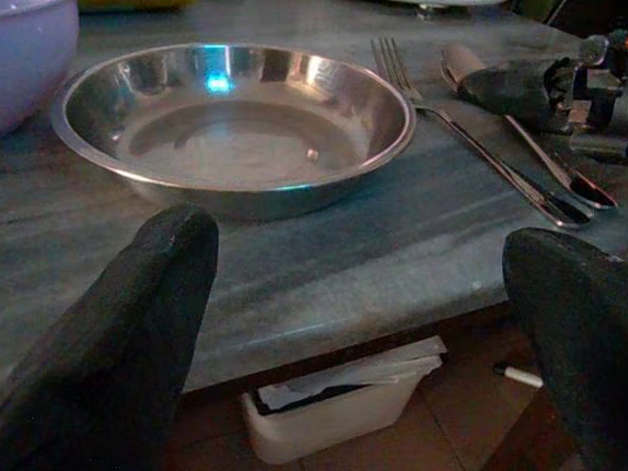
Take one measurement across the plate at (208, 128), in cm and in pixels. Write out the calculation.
Real size ≈ 14.3 cm
Edges: (50, 113), (406, 147)
Apparent size = √((406 − 50)² + (147 − 113)²) = 358 px
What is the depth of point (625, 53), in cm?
18.7
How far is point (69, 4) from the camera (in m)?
0.187
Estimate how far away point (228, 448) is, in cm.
78.2
